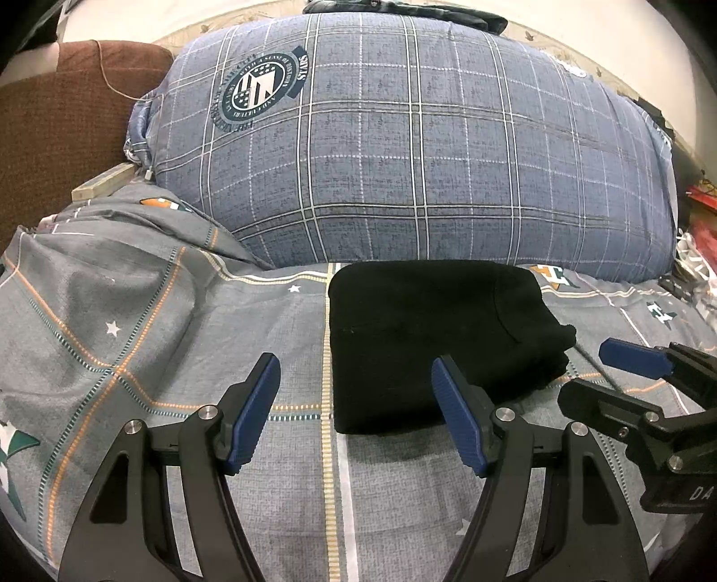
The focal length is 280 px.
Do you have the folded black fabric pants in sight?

Yep

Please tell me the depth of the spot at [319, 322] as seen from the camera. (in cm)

Approx. 28.7 centimeters

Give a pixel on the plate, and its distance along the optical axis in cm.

Plate not visible

